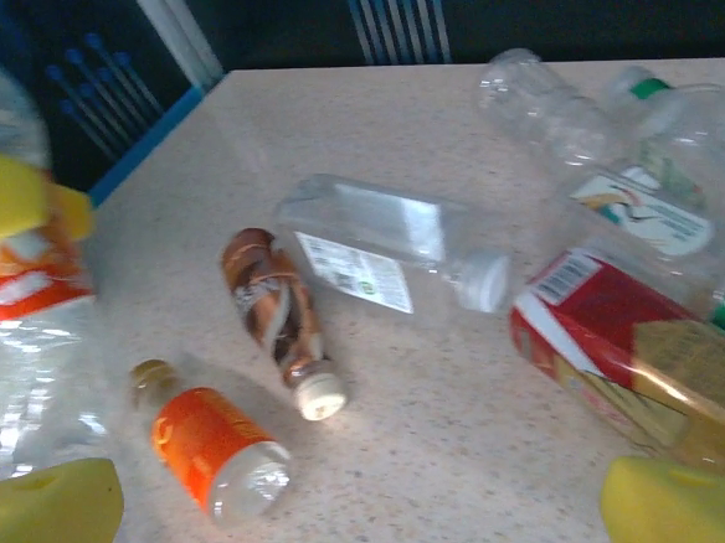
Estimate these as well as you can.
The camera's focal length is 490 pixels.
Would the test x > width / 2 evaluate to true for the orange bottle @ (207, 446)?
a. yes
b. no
b.

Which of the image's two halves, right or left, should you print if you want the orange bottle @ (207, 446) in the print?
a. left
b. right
a.

